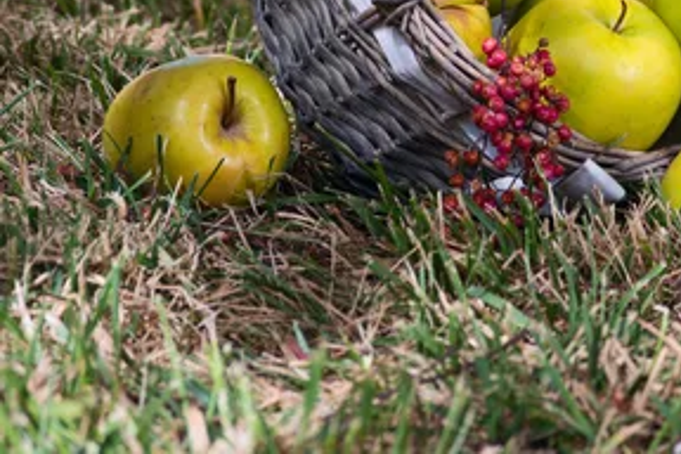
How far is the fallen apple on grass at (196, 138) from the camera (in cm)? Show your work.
Edge pixels: (101, 129), (291, 129)
Physical size ~ 7.8 cm
Size in pixels = 291 - 101 = 190 px
Focal length ~ 4850 px
Depth = focal length * physical size / size in pixels = 4850 * 7.8 / 190 = 199.1 cm
